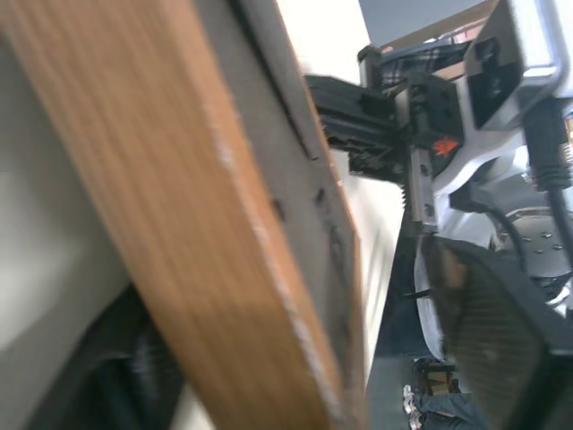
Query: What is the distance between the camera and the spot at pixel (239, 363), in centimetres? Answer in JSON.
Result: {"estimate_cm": 5.7}
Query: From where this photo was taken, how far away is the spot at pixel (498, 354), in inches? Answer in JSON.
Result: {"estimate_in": 2.6}
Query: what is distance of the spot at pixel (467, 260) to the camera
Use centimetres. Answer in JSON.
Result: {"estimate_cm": 7.9}
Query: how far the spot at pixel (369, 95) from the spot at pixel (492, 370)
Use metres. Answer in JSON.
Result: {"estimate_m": 0.134}
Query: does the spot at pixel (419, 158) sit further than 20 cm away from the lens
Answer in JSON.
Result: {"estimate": false}
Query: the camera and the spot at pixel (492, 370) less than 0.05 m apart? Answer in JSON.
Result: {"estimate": false}
